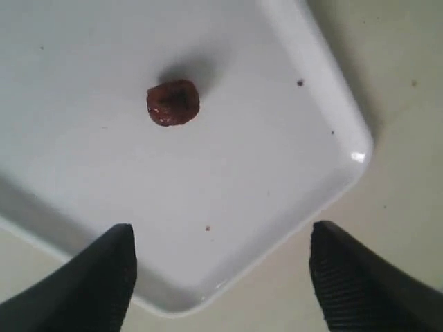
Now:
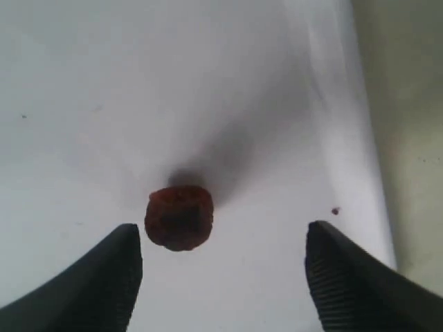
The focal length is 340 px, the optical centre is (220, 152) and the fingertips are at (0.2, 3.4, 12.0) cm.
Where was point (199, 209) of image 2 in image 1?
[185, 90]
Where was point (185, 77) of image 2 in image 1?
out of view
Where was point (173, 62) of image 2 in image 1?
out of view
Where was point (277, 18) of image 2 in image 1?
out of view
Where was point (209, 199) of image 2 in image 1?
[193, 86]
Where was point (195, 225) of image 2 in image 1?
[185, 102]
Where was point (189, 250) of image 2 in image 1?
[183, 124]
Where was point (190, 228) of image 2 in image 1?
[182, 105]
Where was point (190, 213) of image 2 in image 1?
[179, 93]
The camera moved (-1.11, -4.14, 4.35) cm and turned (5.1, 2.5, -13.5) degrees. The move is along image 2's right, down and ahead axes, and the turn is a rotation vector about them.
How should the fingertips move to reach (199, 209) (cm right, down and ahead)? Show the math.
Match in image 1: (185, 90)
Lens distortion: small
Without the rotation = (185, 90) rotated by (-5.1, -2.5, 13.5) degrees = (182, 112)
Parallax in y = 112 - 209 = -97 px
Pixels from centre = 112 - 152 = -40 px
Depth = (focal length · move down - pixels from centre · move ahead) / parallax = (340 · (-4.14) - (-40) · 4.35) / (-97) = (-1407.6 - (-174)) / (-97) = -1233.6 / (-97) = 12.7 cm
Right of the camera = (x - centre x) · depth / focal length = (199 - 220) · 12.7 / 340 = -0.8 cm
Down from the camera = (y - centre y) · depth / focal length = (209 - 152) · 12.7 / 340 = 2.1 cm
Offset = (right, down, depth) - fingertips = (-0.8, 2.1, 12.7) - (0.2, 3.4, 12.0) = (-1.0, -1.3, 0.7) cm
Between the fingers? maybe
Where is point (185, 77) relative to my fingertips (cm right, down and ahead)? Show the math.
Match in image 1: out of view, so can't triangulate
Depth by eye ≈ 12.1 cm
Right of the camera = (x - centre x) · depth / focal length = (185 - 220) · 12.1 / 340 = -1.2 cm
Down from the camera = (y - centre y) · depth / focal length = (77 - 152) · 12.1 / 340 = -2.7 cm
Offset = (right, down, depth) - fingertips = (-1.2, -2.7, 12.1) - (0.2, 3.4, 12.0) = (-1.4, -6.1, 0.1) cm
Between the fingers? no
